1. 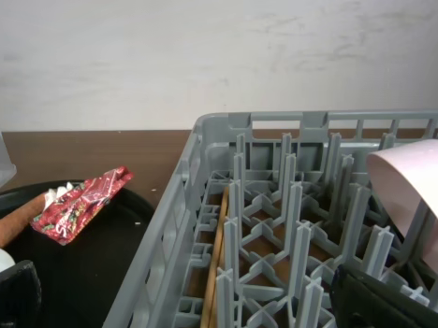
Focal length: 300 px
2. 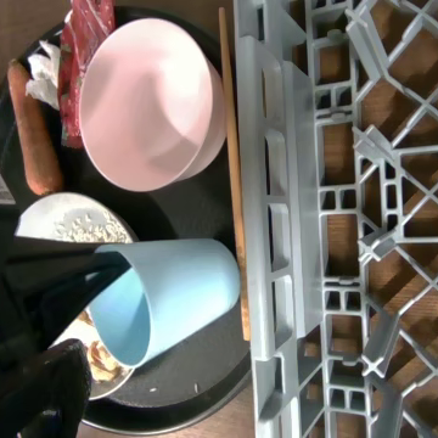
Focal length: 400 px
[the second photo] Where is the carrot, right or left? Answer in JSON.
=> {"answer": "left"}
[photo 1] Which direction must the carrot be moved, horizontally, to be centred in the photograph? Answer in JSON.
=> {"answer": "right"}
